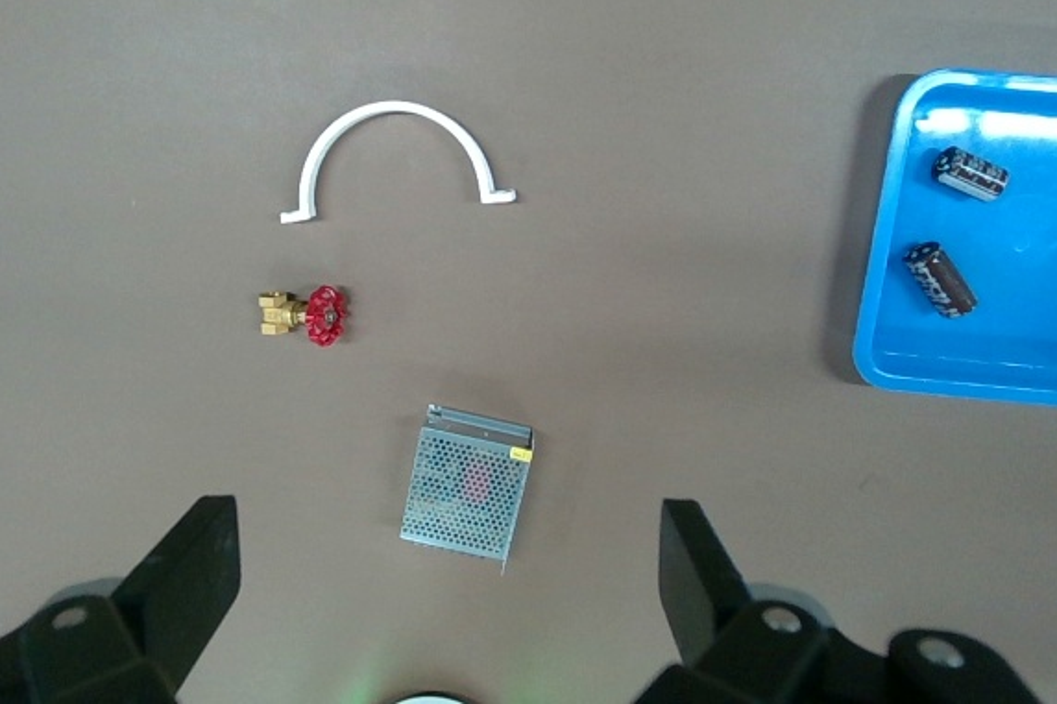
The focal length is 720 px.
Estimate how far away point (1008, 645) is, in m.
0.667
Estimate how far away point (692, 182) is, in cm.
60.8
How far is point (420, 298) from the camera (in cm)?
63.8
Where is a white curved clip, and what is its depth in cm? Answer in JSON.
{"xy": [490, 196], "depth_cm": 59.4}
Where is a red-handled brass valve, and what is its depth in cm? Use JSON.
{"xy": [322, 315], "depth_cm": 60.9}
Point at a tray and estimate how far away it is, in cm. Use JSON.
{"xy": [1011, 352], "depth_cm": 61.7}
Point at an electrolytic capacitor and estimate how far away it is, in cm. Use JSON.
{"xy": [928, 261], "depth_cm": 58.3}
